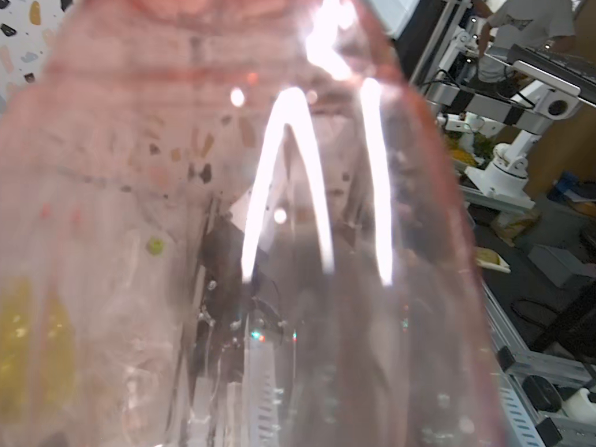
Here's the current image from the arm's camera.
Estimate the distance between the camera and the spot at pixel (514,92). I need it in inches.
27.5 inches
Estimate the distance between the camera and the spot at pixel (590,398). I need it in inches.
27.2 inches
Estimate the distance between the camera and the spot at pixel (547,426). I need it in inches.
23.0 inches
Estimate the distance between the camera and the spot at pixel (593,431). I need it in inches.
24.0 inches
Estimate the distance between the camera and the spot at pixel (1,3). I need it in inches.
22.7 inches
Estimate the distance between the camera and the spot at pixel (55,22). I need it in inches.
23.8 inches
